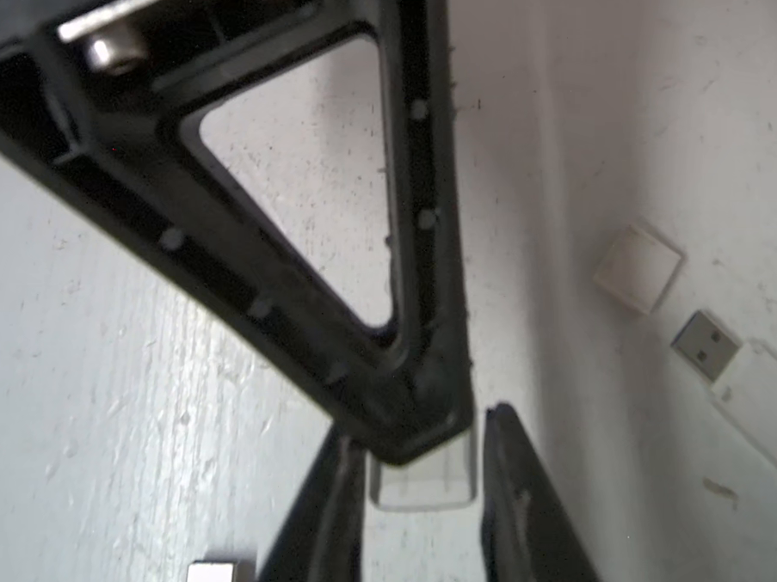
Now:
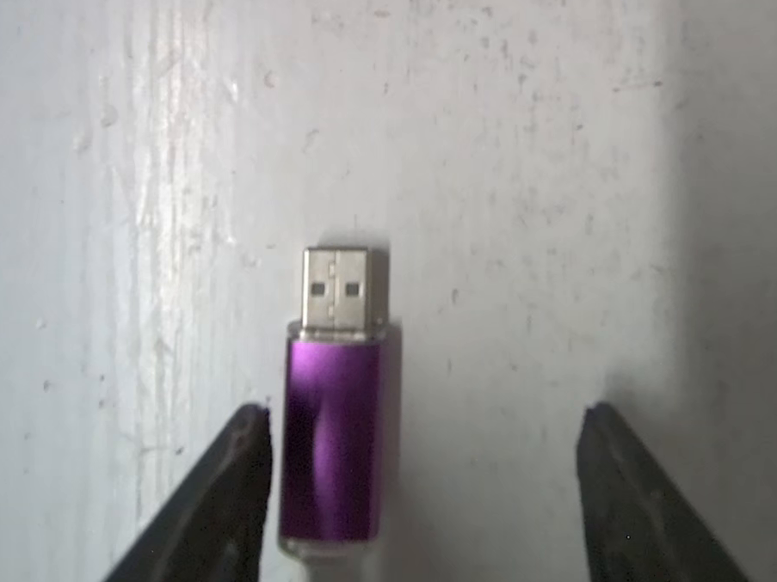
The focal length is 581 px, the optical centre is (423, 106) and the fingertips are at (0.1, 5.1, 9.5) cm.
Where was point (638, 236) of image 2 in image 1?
[440, 550]
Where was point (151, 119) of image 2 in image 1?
[101, 450]
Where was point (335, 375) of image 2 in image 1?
out of view
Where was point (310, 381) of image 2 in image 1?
out of view
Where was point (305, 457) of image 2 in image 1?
out of view
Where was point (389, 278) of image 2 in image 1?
out of view
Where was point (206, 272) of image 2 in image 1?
[124, 576]
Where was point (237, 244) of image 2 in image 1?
[147, 554]
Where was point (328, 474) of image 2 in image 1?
out of view
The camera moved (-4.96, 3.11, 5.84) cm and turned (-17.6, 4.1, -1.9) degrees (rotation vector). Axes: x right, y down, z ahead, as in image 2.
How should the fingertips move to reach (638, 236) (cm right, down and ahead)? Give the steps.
Same point in image 1: (440, 550)
Lens distortion: small
With the camera's turn undone = (440, 550) rotated by (17.6, -4.1, 1.9) degrees = (389, 315)
Disparity in x = 389 - 638 = -249 px
Pixels from centre = 389 - 423 = -34 px
Depth = (focal length * move right - pixels from centre * move ahead) / disparity = (581 * (-4.96) - (-34) * 5.84) / (-249) = (-2881.76 - (-198.56)) / (-249) = -2683.2 / (-249) = 10.8 cm
Right of the camera = (x - centre x) * depth / focal length = (638 - 423) * 10.8 / 581 = 4.0 cm
Down from the camera = (y - centre y) * depth / focal length = (236 - 106) * 10.8 / 581 = 2.4 cm
From the fingertips = (right, down, depth) - fingertips = (4.0, 2.4, 10.8) - (0.1, 5.1, 9.5) = (3.9, -2.7, 1.3) cm
Between the fingers? no
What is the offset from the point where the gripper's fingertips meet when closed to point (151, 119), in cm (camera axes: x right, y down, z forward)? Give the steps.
Same point in image 1: (101, 450)
Lens distortion: small, but non-square pixels can throw off triangulation
Estimated depth: about 11.1 cm
Right of the camera = (x - centre x) * depth / focal length = (151 - 423) * 11.1 / 581 = -5.2 cm
Down from the camera = (y - centre y) * depth / focal length = (119 - 106) * 11.1 / 581 = 0.2 cm
From the fingertips = (right, down, depth) - fingertips = (-5.2, 0.2, 11.1) - (0.1, 5.1, 9.5) = (-5.3, -4.9, 1.6) cm
Between the fingers? no
